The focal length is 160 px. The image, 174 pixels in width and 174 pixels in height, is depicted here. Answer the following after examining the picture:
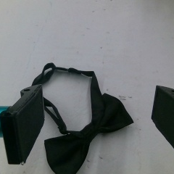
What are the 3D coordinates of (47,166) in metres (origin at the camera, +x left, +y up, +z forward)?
(0.042, -0.085, 0.166)

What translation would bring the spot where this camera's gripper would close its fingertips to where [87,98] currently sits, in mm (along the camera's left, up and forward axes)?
(6, -7, 84)

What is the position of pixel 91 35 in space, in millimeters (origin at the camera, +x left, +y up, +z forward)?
(-7, 81, 247)

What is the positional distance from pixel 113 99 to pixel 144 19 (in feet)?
0.515

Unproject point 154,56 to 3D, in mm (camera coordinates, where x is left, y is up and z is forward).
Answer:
(-93, 43, 221)

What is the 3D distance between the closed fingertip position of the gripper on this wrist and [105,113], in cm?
6.7

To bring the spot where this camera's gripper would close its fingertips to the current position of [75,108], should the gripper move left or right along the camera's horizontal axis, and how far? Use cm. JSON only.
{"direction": "left", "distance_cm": 2.1}

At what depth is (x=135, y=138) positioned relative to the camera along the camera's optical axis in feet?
0.569

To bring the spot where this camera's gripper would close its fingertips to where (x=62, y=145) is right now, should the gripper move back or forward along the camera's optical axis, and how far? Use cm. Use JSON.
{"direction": "forward", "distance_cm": 5.0}

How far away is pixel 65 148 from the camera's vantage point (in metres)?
0.162

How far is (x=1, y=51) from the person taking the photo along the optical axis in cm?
24.4

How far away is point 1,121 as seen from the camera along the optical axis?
6.8 cm

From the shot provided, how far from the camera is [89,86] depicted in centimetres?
20.5

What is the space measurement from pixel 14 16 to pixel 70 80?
17.4cm

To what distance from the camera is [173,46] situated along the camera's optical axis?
227mm

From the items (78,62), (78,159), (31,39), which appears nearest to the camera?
(78,159)

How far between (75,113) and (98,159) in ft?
0.187

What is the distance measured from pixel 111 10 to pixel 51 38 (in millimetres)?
115

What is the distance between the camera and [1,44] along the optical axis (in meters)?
0.250

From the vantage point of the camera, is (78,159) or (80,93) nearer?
(78,159)

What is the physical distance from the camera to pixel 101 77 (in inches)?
8.31

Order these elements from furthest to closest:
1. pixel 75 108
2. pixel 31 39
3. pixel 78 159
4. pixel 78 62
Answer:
pixel 31 39 → pixel 78 62 → pixel 75 108 → pixel 78 159

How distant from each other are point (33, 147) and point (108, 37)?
0.605 ft

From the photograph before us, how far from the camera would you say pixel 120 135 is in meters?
0.176

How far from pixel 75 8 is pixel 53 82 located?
0.152m

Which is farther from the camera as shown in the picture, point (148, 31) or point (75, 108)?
point (148, 31)
